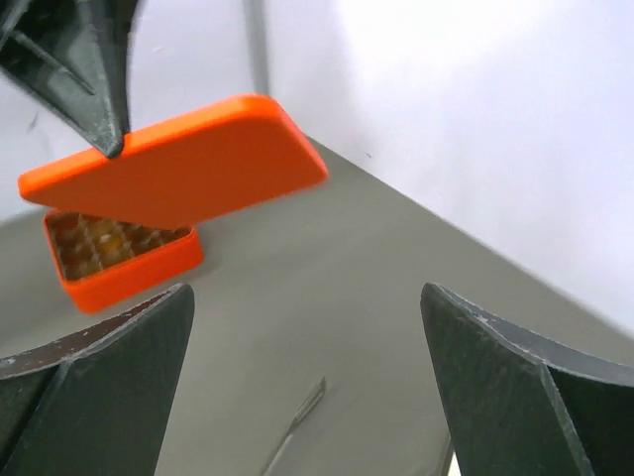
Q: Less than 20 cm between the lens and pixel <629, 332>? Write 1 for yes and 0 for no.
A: 0
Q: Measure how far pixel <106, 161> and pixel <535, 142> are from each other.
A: 488 mm
